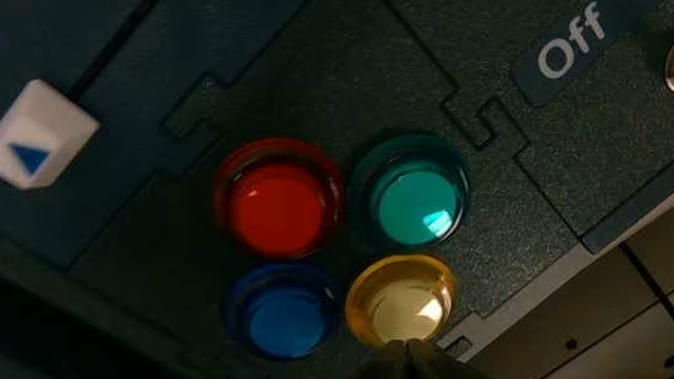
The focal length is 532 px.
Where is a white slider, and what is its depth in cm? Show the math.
Pixel: (40, 135)
Endpoints: (6, 182), (67, 99)
Span in pixels = √((67 − 6)² + (182 − 99)²) = 103 px
Real span ≈ 2.0 cm
Distance from the camera = focal length × real span ÷ span in pixels = 532 × 2.0 ÷ 103 = 10.3 cm
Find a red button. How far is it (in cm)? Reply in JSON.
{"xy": [278, 200], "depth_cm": 12.2}
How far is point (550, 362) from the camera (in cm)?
41.5
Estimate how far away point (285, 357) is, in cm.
14.7
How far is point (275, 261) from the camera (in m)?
0.140
